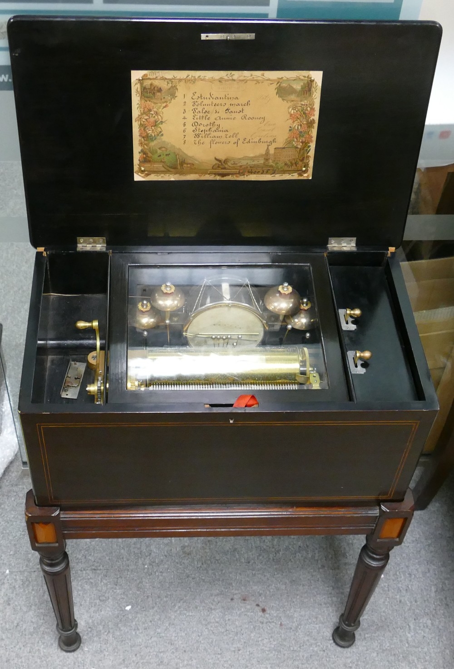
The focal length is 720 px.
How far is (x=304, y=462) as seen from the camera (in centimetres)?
129

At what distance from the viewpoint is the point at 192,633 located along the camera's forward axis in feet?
5.85

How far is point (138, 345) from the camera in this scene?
1354 mm

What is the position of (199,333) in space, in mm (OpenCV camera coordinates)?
(-55, -2, 1425)

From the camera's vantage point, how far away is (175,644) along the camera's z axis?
1.76 m

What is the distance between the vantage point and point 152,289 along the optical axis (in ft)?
4.74

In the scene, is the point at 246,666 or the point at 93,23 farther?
the point at 246,666

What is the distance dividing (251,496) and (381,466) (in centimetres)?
25

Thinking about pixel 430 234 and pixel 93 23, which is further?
pixel 430 234

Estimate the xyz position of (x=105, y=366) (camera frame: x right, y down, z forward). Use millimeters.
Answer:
(-218, 58, 1290)

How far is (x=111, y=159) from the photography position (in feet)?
4.59

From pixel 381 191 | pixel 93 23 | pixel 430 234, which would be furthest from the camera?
pixel 430 234

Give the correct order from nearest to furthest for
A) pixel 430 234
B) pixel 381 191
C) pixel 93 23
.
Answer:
pixel 93 23 → pixel 381 191 → pixel 430 234

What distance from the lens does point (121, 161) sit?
140 cm

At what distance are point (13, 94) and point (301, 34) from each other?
59 centimetres

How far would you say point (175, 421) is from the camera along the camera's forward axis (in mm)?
1190

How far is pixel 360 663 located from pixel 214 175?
1211 millimetres

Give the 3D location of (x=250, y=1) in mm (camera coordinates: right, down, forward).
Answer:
(46, -638, 1377)

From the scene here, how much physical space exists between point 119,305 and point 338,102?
0.57m

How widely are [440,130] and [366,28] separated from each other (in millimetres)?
407

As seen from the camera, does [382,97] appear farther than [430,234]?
No

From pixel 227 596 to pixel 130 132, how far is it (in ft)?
3.88

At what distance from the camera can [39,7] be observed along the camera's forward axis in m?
1.36
